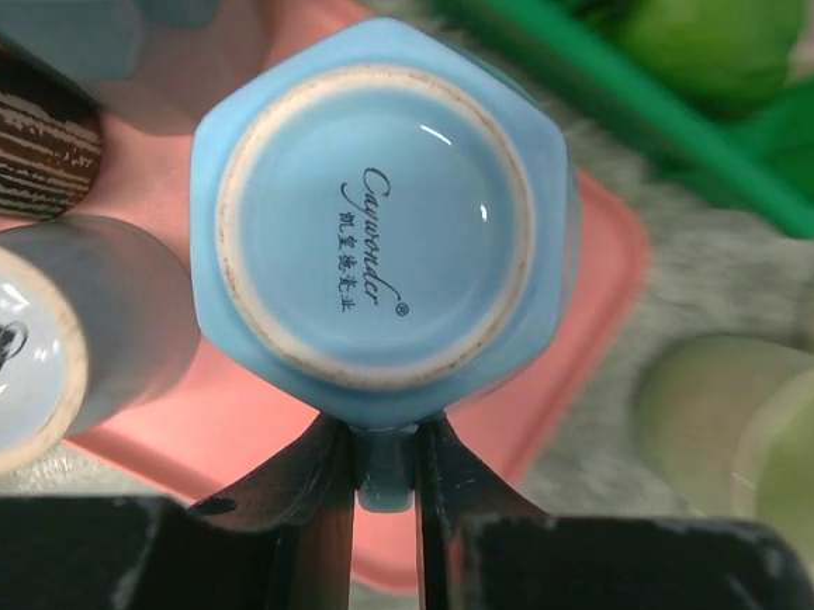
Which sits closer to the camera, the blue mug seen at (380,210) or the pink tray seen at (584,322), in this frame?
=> The blue mug
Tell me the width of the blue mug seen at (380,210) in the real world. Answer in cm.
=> 6.1 cm
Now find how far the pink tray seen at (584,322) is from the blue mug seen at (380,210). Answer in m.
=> 0.216 m
